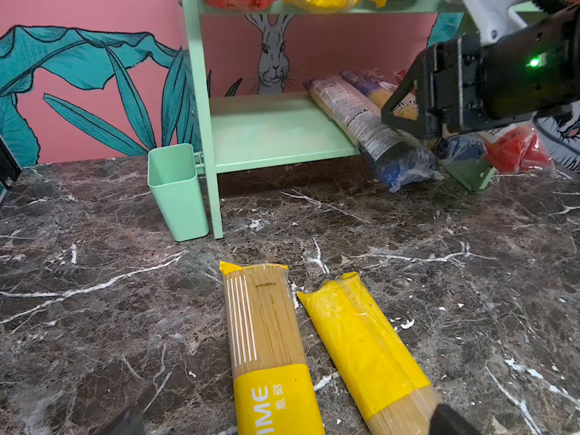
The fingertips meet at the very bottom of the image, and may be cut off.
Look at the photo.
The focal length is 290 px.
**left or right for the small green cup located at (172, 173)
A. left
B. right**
A

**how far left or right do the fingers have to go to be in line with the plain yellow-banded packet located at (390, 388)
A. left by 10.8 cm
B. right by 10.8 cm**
B

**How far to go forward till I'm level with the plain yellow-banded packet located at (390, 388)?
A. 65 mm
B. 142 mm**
B

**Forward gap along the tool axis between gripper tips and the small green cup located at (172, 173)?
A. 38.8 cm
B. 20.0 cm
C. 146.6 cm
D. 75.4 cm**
A

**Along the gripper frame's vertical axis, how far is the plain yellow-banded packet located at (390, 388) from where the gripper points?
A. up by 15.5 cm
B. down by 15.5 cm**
B

